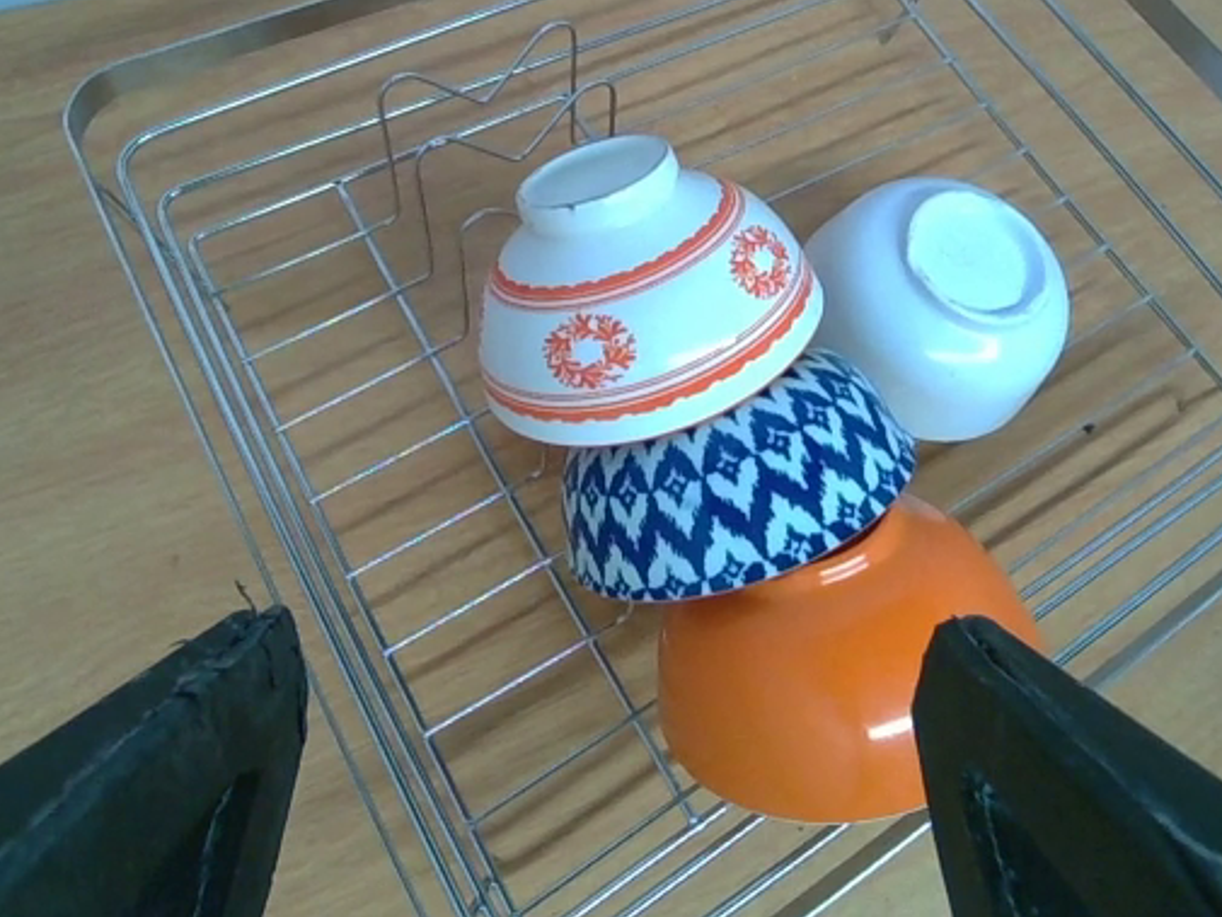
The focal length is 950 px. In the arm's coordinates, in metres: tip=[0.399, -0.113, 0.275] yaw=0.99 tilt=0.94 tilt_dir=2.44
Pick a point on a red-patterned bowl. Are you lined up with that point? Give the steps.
Red-patterned bowl: pixel (647, 303)
Going straight down, the gripper lands at: (485, 772)
Error right in the image ≈ 0.029 m
Error up in the image ≈ 0.114 m
Image right, in the arm's axes = (cos(yaw), sin(yaw)) = (cos(0.99), sin(0.99)) = (0.549, 0.836)
Image up, in the arm's axes = (-sin(yaw), cos(yaw)) = (-0.836, 0.549)
Move = error right × image right + error up × image up = 0.029 × (0.549, 0.836) + 0.114 × (-0.836, 0.549) = (-0.079, 0.087) m
New position = tip + move = (0.399, -0.113) + (-0.079, 0.087) = (0.320, -0.026) m
Distance to move = √((-0.079)² + 0.087²) = 0.118 m
Lined up (within 0.02 m)? 0.118 ≥ 0.02, so no
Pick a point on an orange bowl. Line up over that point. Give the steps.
Orange bowl: pixel (828, 688)
Going straight down, the gripper lands at: (485, 772)
Error right in the image ≈ 0.081 m
Error up in the image ≈ 0.017 m
Image right, in the arm's axes = (cos(yaw), sin(yaw)) = (cos(0.99), sin(0.99)) = (0.549, 0.836)
Image up, in the arm's axes = (-sin(yaw), cos(yaw)) = (-0.836, 0.549)
Move = error right × image right + error up × image up = 0.081 × (0.549, 0.836) + 0.017 × (-0.836, 0.549) = (0.030, 0.077) m
New position = tip + move = (0.399, -0.113) + (0.030, 0.077) = (0.429, -0.036) m
Distance to move = √(0.030² + 0.077²) = 0.083 m
Lined up already (within 0.02 m)? 0.083 ≥ 0.02, so no
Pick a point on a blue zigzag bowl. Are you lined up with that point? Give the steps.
Blue zigzag bowl: pixel (736, 477)
Going straight down, the gripper lands at: (485, 772)
Error right in the image ≈ 0.057 m
Error up in the image ≈ 0.070 m
Image right, in the arm's axes = (cos(yaw), sin(yaw)) = (cos(0.99), sin(0.99)) = (0.549, 0.836)
Image up, in the arm's axes = (-sin(yaw), cos(yaw)) = (-0.836, 0.549)
Move = error right × image right + error up × image up = 0.057 × (0.549, 0.836) + 0.070 × (-0.836, 0.549) = (-0.027, 0.086) m
New position = tip + move = (0.399, -0.113) + (-0.027, 0.086) = (0.372, -0.027) m
Distance to move = √((-0.027)² + 0.086²) = 0.090 m
Lined up (within 0.02 m)? 0.090 ≥ 0.02, so no
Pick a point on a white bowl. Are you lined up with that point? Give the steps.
White bowl: pixel (947, 303)
Going straight down, the gripper lands at: (485, 772)
Error right in the image ≈ 0.151 m
Error up in the image ≈ 0.155 m
Image right, in the arm's axes = (cos(yaw), sin(yaw)) = (cos(0.99), sin(0.99)) = (0.549, 0.836)
Image up, in the arm's axes = (-sin(yaw), cos(yaw)) = (-0.836, 0.549)
Move = error right × image right + error up × image up = 0.151 × (0.549, 0.836) + 0.155 × (-0.836, 0.549) = (-0.047, 0.211) m
New position = tip + move = (0.399, -0.113) + (-0.047, 0.211) = (0.352, 0.098) m
Distance to move = √((-0.047)² + 0.211²) = 0.216 m
Lined up (within 0.02 m)? 0.216 ≥ 0.02, so no
